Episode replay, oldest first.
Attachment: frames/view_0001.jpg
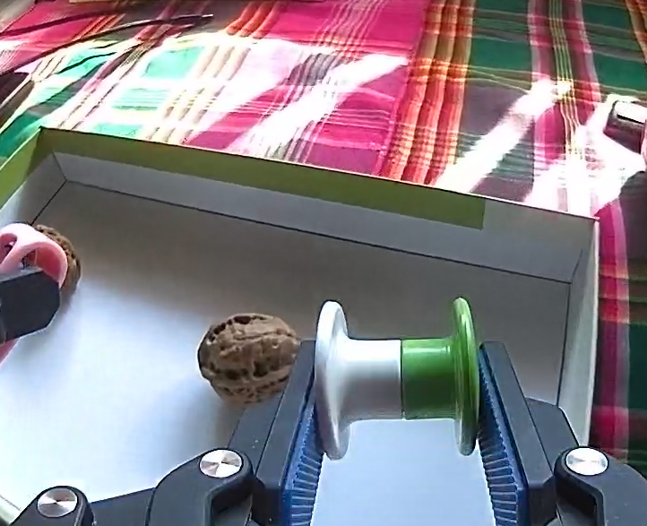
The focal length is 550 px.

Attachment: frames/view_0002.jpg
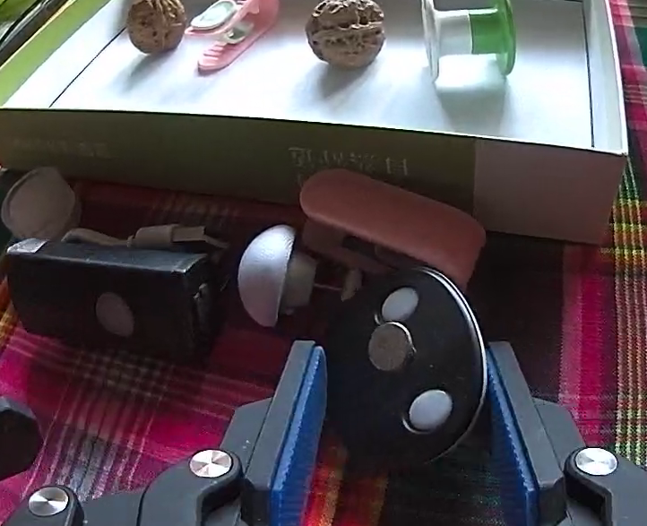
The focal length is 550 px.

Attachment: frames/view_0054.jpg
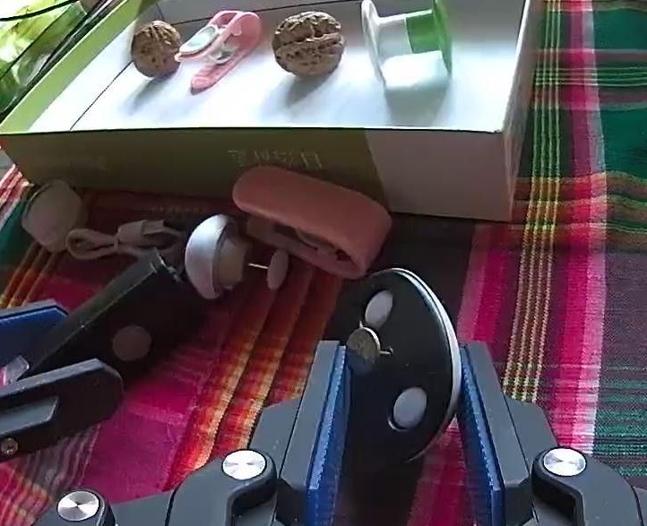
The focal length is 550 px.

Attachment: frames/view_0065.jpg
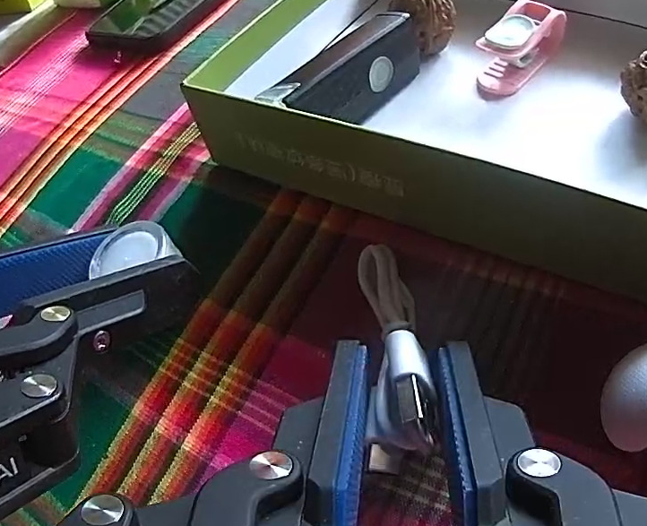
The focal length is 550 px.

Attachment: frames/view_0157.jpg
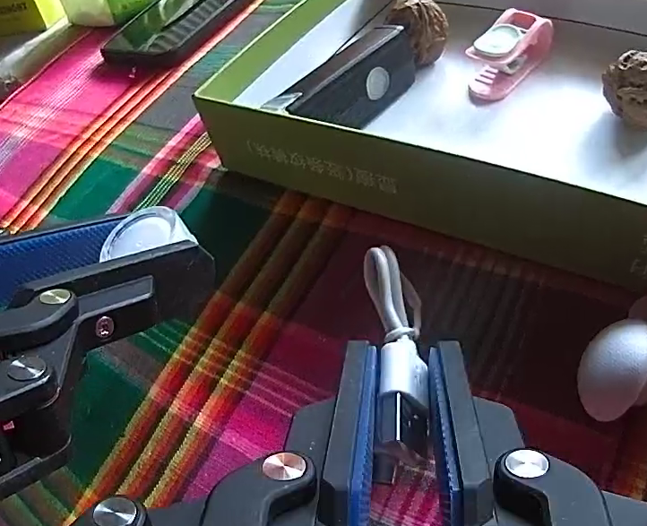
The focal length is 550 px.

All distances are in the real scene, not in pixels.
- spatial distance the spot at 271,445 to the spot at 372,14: 21.4 centimetres
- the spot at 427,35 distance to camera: 20.8 centimetres
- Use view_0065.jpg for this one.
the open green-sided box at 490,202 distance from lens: 13.2 centimetres
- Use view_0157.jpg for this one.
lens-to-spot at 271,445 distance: 14.2 centimetres
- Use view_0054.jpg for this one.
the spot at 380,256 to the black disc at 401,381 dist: 5.7 centimetres
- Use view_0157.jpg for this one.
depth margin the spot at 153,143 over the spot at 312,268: 6.7 centimetres
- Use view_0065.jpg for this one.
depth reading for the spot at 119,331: 12.4 centimetres
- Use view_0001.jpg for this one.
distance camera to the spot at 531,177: 22.5 centimetres
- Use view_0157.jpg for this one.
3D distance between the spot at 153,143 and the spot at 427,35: 13.1 centimetres
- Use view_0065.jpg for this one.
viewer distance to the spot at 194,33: 27.0 centimetres
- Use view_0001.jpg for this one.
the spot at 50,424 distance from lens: 17.6 centimetres
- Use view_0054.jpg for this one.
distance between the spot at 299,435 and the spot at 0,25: 46.8 centimetres
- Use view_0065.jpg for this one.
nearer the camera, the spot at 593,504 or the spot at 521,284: the spot at 593,504
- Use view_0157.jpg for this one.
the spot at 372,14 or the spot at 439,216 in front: the spot at 439,216
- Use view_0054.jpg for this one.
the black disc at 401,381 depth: 11.6 centimetres
